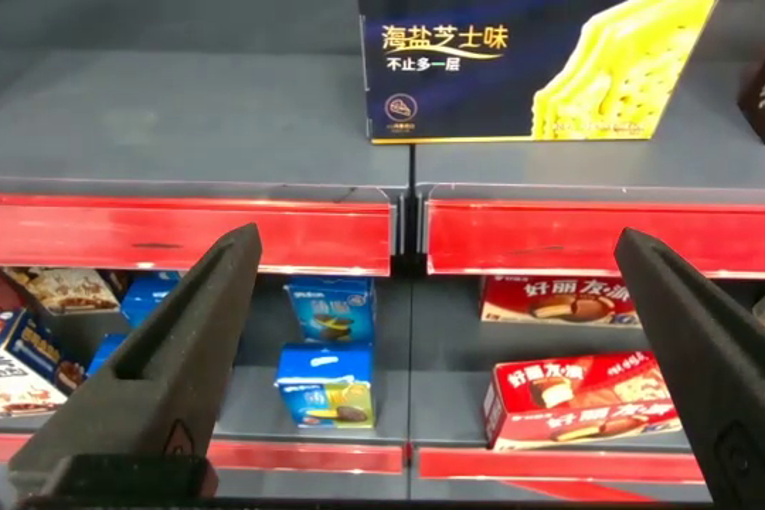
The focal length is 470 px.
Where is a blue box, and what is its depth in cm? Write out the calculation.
Location: (333, 305)
Endpoints: (293, 309), (372, 311)
Size in pixels = √((372 − 293)² + (311 − 309)²) = 79 px
Physical size ≈ 10.3 cm
Depth = focal length × physical size ÷ size in pixels = 470 × 10.3 ÷ 79 = 61.3 cm
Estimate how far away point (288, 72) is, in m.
0.31
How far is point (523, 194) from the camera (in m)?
0.25
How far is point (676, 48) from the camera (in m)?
0.23
